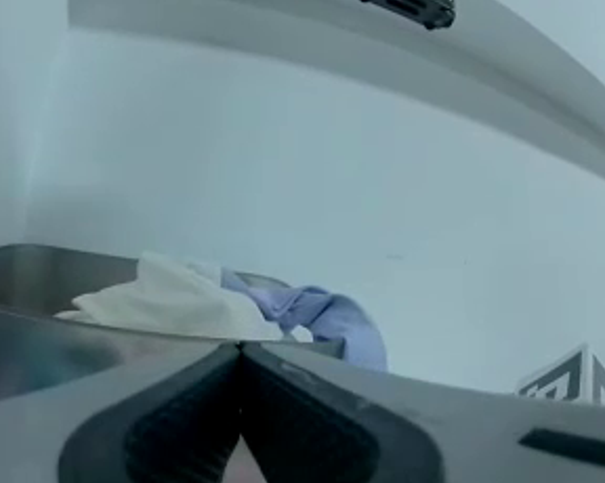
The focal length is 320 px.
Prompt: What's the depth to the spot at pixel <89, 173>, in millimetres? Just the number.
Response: 355

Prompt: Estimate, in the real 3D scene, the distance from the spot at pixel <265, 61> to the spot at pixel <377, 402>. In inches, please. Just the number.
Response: 19.0

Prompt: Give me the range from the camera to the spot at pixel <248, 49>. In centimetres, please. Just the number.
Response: 42.5

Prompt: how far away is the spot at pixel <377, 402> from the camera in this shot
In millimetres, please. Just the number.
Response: 78

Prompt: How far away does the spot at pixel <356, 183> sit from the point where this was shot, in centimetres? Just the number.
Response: 51.2

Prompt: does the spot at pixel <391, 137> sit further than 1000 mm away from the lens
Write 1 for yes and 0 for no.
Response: 0

